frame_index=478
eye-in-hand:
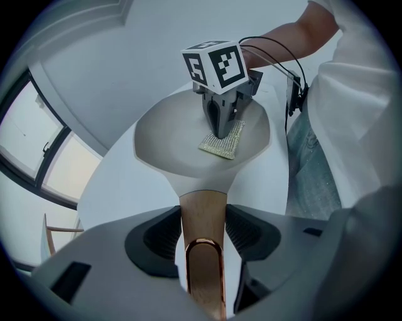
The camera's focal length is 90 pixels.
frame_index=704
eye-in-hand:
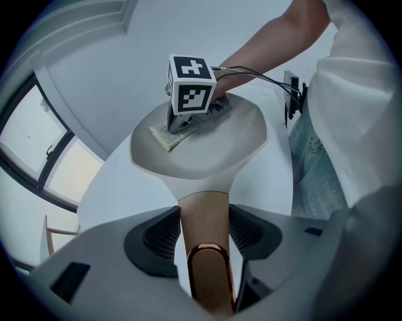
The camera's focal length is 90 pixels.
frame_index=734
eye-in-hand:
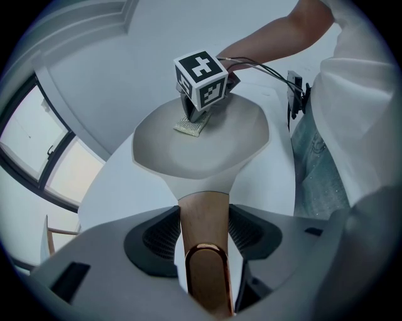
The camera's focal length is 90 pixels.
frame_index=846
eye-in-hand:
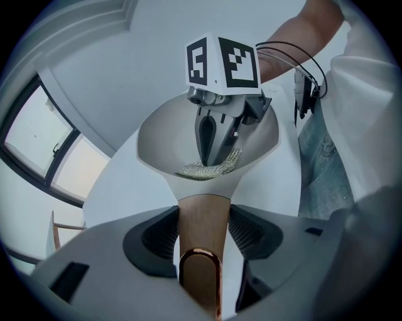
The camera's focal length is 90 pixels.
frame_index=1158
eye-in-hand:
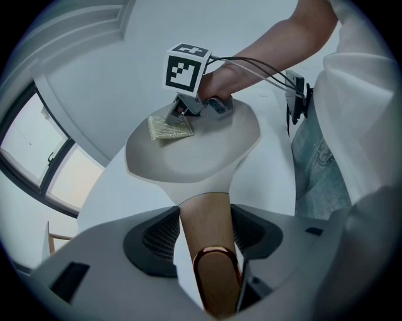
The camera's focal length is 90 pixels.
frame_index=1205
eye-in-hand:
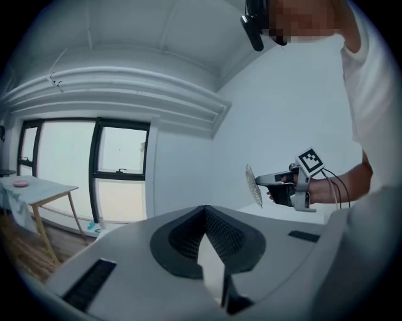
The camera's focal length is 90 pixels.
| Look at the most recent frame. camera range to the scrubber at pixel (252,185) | 24.7 cm |
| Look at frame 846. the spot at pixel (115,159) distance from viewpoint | 32.4 cm |
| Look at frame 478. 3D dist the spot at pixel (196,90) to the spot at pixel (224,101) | 6.4 cm |
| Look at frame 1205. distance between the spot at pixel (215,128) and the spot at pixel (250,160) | 86.8 cm |
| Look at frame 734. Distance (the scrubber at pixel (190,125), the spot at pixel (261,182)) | 25.8 cm |
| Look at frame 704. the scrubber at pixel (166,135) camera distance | 26.1 cm |
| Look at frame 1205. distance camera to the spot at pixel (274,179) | 21.4 cm |
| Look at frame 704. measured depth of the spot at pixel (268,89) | 48.7 cm |
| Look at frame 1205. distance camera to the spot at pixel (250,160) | 97.2 cm |
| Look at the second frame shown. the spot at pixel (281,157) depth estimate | 20.3 cm |
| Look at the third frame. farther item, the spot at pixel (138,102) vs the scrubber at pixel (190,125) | the spot at pixel (138,102) |
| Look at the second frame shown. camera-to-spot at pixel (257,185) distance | 18.1 cm |
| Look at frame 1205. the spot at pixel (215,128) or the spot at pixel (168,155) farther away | the spot at pixel (215,128) |
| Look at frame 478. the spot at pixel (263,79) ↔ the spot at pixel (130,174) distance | 96.3 cm |
